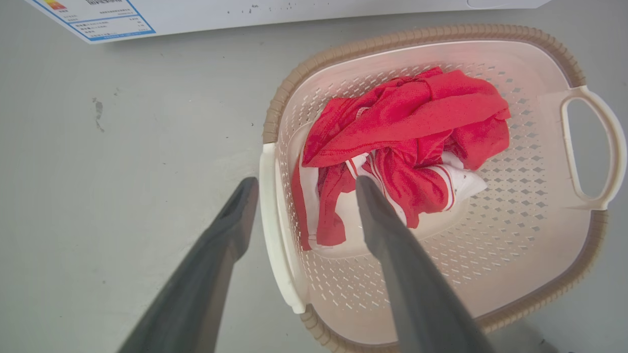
whether the spot at pixel (62, 249) is farther from the viewer than the spot at pixel (87, 18)
Return a boolean.
True
What depth would a depth sensor at the camera report for the spot at pixel (519, 250)? Measure in cm.
30.3 centimetres.
what depth is the spot at pixel (413, 217) at
Measure in cm.
32.3 centimetres.
Distance of the spot at pixel (354, 67) from the lens? Measure in cm.
22.9 centimetres.
Distance of the spot at pixel (443, 100) from the lens? Measure in cm.
26.1 centimetres.
Along the viewing direction, how far away is the spot at pixel (355, 255)? Measure in cm.
34.7 centimetres.
Based on this photo, what's the distance between the spot at pixel (519, 250) and the spot at pixel (443, 100)? Measure in cm.
21.3 centimetres.
